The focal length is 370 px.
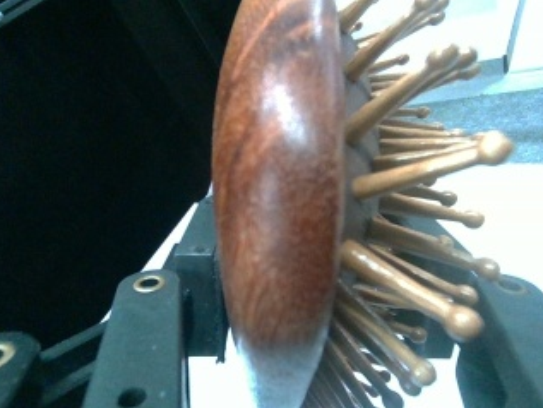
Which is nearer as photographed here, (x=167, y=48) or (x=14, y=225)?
(x=14, y=225)

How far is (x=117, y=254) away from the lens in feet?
4.148

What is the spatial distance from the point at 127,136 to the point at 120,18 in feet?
1.191

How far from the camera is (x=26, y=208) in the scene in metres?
1.052

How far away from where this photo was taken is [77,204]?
1.149 m

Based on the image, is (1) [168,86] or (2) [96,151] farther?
(1) [168,86]

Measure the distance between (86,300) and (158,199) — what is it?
0.409 meters

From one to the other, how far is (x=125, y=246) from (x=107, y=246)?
67 mm

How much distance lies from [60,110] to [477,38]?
1.526 meters

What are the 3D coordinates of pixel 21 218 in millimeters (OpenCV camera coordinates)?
(-708, 41, 1045)

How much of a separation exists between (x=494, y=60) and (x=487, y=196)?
1.393 metres

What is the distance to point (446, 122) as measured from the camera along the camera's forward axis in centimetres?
142.9

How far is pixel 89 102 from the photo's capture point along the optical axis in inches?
44.29

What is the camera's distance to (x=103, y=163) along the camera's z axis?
118.4cm

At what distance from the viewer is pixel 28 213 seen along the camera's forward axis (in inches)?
41.57

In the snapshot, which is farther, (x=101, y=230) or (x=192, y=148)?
(x=192, y=148)

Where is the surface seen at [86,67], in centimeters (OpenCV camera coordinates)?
(-55.3, -40.7, 110.4)

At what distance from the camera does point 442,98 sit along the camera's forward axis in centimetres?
154.0

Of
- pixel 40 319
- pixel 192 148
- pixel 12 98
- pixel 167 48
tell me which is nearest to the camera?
pixel 12 98

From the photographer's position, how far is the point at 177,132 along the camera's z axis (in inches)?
53.28

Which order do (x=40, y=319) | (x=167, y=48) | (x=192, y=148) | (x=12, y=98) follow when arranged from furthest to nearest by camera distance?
(x=192, y=148) → (x=167, y=48) → (x=40, y=319) → (x=12, y=98)

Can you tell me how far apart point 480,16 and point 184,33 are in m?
1.135

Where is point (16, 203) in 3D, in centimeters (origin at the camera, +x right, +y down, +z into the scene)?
(-71.3, -0.2, 102.9)
